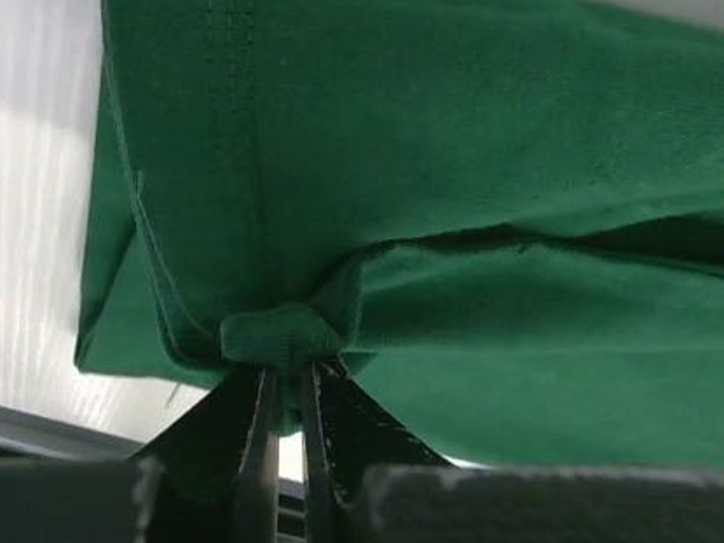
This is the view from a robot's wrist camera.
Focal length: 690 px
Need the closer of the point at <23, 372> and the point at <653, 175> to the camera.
The point at <653, 175>.
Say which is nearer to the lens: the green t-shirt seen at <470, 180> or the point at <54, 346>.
The green t-shirt seen at <470, 180>.
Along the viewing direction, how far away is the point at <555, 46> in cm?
Approx. 12.2 cm.
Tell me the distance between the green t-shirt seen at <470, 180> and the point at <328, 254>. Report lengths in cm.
Approx. 3.3 cm.
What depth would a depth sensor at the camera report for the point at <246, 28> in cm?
Approx. 11.6 cm.
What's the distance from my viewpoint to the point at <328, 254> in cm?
Approx. 14.8 cm.
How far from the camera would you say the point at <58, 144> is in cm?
Approx. 15.9 cm.
